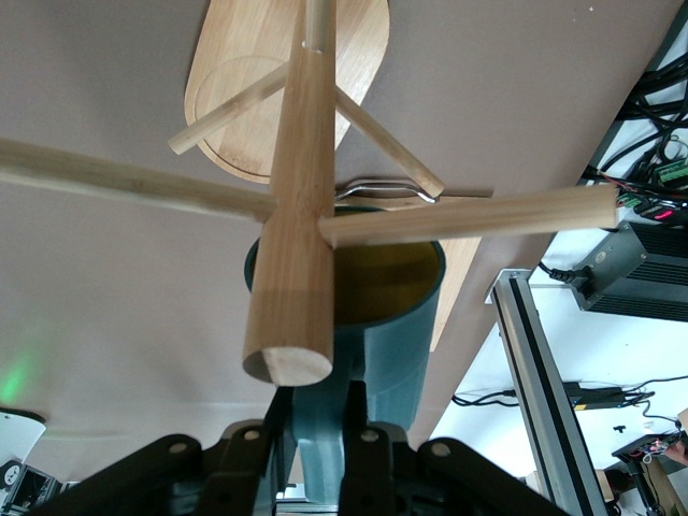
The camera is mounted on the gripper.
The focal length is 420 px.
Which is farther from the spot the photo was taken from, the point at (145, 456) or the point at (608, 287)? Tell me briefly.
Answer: That would be the point at (608, 287).
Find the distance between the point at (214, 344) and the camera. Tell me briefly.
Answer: Around 27 inches.
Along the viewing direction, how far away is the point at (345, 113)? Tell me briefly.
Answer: About 8 inches from the camera.
